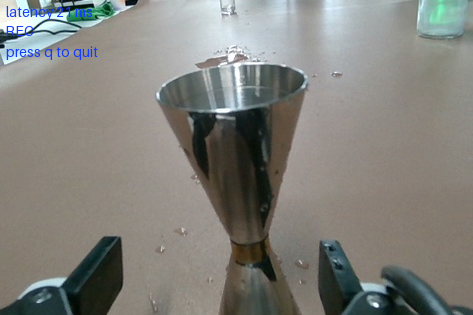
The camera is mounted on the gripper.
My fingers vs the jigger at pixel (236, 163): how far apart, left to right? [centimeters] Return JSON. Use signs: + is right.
{"right_cm": 0.8}
